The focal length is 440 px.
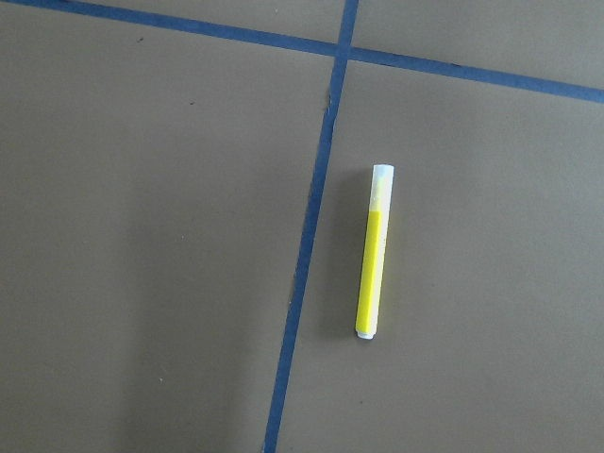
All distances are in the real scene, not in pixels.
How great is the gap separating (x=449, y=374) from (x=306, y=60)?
26.9 centimetres

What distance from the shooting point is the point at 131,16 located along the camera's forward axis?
0.345 metres

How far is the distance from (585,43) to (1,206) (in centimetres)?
47.7

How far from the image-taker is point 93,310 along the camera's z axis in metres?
0.346

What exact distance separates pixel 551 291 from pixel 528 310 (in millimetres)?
23

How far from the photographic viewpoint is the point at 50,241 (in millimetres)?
347

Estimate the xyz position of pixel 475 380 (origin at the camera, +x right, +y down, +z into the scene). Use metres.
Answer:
(0.134, 0.121, 0.339)

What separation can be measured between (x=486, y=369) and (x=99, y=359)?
304 mm

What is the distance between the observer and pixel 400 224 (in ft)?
1.117

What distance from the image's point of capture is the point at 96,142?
1.135 feet

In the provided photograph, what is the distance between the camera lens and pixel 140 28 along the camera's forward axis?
345 millimetres

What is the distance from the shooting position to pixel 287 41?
0.342 meters

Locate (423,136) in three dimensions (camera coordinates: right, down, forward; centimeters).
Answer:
(9.4, -6.9, 34.0)

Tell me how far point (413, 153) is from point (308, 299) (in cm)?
14.1

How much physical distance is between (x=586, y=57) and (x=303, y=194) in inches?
9.61

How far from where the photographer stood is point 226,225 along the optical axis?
0.344 metres

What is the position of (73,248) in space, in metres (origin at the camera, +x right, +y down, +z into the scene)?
(-0.183, 0.019, 0.346)

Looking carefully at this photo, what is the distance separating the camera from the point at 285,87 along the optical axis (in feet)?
1.123
